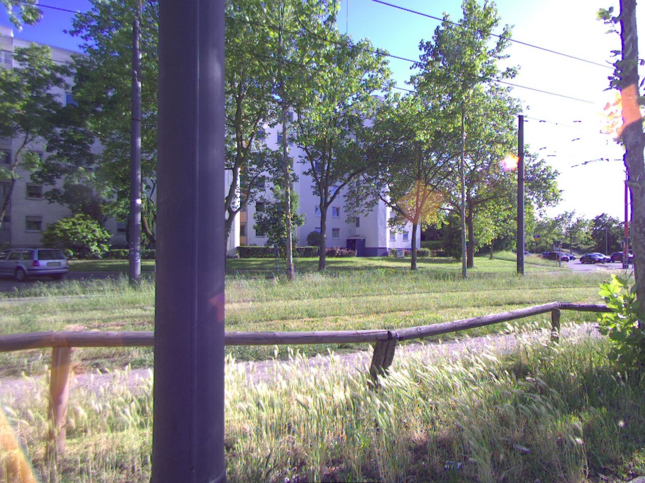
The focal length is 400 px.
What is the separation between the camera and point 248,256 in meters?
36.4

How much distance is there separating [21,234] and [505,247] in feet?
211

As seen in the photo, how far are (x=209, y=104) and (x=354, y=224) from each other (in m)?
52.8

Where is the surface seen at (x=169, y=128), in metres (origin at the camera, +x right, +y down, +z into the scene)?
(-0.71, -0.50, 1.89)

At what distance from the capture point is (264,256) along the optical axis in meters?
36.0

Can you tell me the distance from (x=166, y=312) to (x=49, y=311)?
2.86 meters

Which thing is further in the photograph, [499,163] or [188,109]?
[499,163]

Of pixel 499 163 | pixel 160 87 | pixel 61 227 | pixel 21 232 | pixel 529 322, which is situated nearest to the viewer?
pixel 160 87

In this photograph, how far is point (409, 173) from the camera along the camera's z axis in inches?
1440

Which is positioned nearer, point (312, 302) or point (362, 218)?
point (312, 302)

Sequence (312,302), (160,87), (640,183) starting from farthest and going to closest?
(312,302) > (640,183) > (160,87)

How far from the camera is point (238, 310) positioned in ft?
26.5

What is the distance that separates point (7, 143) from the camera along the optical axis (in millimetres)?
36196

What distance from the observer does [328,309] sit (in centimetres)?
851

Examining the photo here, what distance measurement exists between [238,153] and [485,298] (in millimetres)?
15635

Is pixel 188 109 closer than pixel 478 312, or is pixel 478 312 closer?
pixel 188 109

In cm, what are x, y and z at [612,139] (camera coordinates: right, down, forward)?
(339, -114, 443)

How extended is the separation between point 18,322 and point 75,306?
7.66 ft

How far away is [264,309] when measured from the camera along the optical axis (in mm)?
8383

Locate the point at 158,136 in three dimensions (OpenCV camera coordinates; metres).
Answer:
(-0.74, -0.46, 1.86)

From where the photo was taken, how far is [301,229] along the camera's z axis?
165 ft

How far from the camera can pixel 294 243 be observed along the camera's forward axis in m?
44.0

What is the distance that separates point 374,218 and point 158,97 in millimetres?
50124
